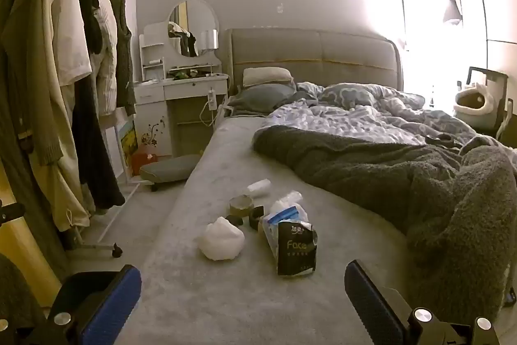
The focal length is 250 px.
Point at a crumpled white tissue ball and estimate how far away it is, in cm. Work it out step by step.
Location: (221, 239)
Edge pixels: (204, 229), (238, 254)
Size in pixels = √((238 − 204)² + (254 − 229)²) = 42 px
Real size ≈ 6.2 cm
Depth = focal length × real size / size in pixels = 250 × 6.2 / 42 = 36.9 cm
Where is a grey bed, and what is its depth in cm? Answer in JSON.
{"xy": [227, 317], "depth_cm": 27.2}
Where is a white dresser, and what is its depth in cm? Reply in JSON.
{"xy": [186, 91], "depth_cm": 174.7}
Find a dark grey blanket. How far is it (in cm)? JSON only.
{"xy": [428, 181], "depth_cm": 29.4}
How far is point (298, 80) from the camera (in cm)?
178.7
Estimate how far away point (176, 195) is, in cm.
150.7
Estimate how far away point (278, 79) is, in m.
1.54
